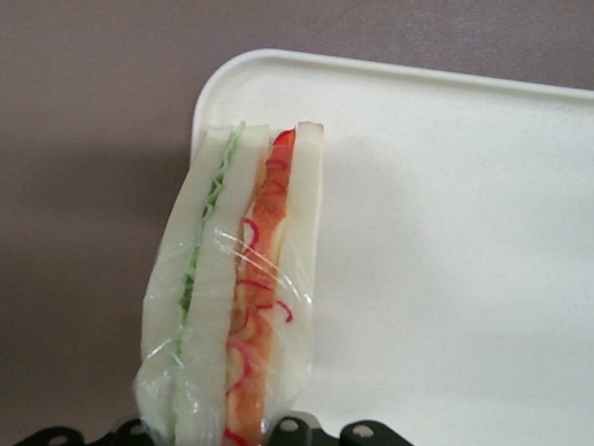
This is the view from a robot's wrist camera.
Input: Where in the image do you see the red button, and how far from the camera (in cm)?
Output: I don't see the red button anywhere in the frame.
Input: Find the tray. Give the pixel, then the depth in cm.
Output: (457, 263), 23 cm
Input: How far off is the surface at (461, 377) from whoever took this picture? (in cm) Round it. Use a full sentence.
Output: The surface at (461, 377) lies at roughly 24 cm from the camera.
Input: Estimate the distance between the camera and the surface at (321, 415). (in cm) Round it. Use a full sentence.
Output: Seen from the camera, the surface at (321, 415) lies at a depth of 25 cm.
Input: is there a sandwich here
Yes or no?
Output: yes
